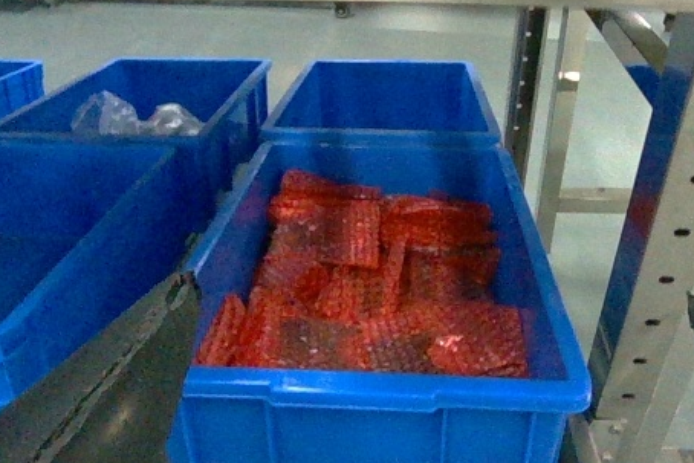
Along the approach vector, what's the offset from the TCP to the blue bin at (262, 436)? roughly 22.2 centimeters
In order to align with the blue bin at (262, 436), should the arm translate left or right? left
